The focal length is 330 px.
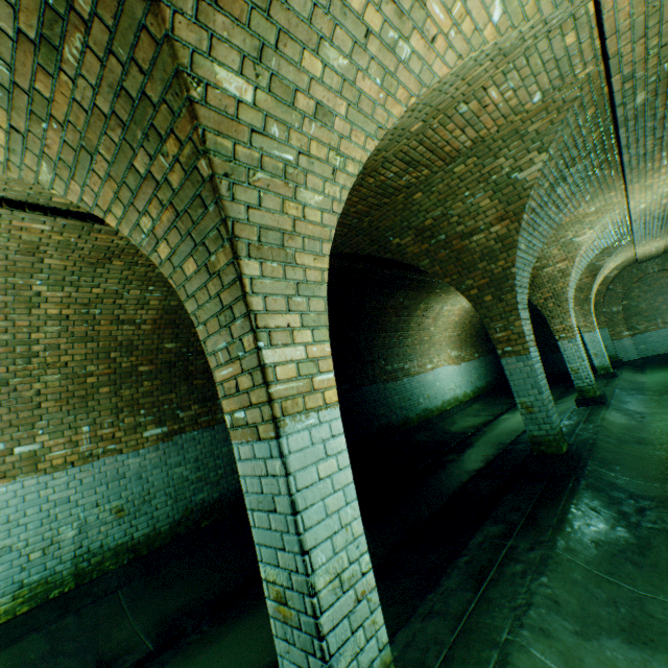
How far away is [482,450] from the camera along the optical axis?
29.3 feet

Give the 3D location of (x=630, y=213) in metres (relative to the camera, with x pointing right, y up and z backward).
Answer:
(6.80, 2.76, -7.65)

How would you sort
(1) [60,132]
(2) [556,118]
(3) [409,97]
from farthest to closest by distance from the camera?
(2) [556,118]
(3) [409,97]
(1) [60,132]

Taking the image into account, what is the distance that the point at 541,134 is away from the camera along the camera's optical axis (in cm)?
388

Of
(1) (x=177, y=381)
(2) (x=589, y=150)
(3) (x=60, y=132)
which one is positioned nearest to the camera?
(3) (x=60, y=132)

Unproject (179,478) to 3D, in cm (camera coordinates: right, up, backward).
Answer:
(-271, -252, -583)

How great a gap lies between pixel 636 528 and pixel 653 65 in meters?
4.77

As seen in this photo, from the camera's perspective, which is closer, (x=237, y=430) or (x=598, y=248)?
(x=237, y=430)

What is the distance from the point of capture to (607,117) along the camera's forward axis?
4059mm

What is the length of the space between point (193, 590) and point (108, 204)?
5280 millimetres

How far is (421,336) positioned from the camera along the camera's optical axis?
12.8 metres

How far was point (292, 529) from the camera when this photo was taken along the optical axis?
1635 millimetres

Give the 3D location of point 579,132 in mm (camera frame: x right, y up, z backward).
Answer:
(3004, 2468, -4082)

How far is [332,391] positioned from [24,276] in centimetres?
443

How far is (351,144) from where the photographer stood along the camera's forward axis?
2.16 metres

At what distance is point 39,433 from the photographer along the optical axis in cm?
471

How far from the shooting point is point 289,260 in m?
1.93

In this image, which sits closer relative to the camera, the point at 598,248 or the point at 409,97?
the point at 409,97

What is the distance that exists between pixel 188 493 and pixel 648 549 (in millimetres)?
6274

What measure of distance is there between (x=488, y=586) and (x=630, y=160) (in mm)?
6170

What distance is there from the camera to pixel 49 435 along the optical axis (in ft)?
15.7

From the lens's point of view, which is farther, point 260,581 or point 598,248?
point 598,248

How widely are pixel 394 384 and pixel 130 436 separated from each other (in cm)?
775
